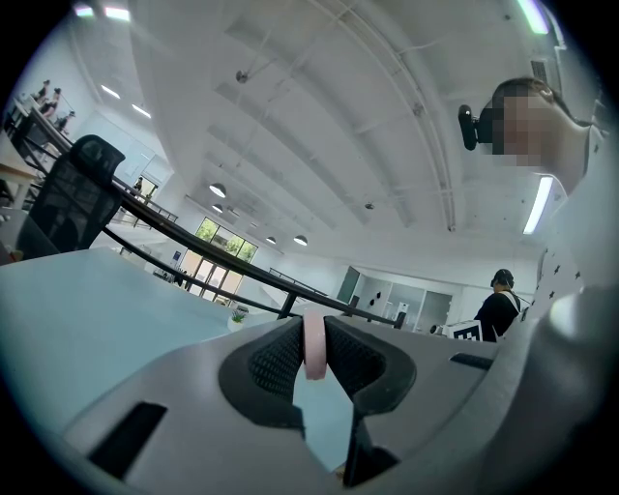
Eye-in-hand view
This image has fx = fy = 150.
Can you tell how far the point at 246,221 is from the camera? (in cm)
648.1 centimeters
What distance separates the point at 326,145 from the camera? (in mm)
2771 millimeters
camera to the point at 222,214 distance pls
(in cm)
607.7 centimeters
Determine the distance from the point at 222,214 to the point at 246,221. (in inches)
45.2 inches
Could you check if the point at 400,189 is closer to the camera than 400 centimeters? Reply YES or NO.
YES
